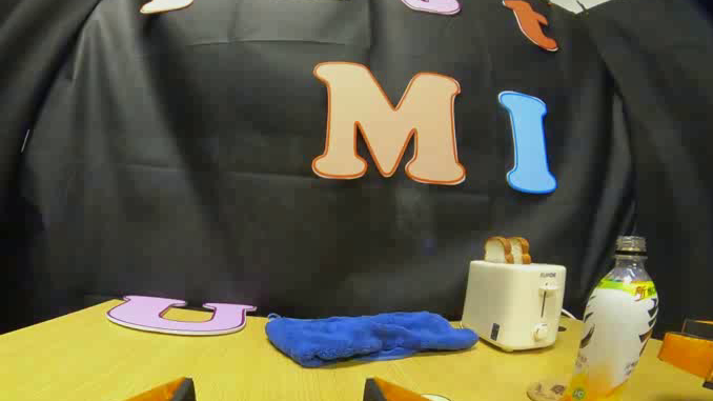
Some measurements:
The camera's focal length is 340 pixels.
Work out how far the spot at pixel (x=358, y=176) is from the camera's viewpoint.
72.2 cm
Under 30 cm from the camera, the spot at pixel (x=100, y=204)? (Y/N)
N
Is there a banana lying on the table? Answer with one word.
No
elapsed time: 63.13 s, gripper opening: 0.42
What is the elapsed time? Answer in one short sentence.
The elapsed time is 63.13 s.
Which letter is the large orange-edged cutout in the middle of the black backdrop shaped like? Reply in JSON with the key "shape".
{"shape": "letter M"}
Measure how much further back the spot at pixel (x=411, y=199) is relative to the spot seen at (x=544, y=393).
46.6 cm
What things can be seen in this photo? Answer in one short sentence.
There is a toaster with bread, a blue cloth, a plastic bottle and colourful letter cutouts, with a wooden table and a black backdrop.
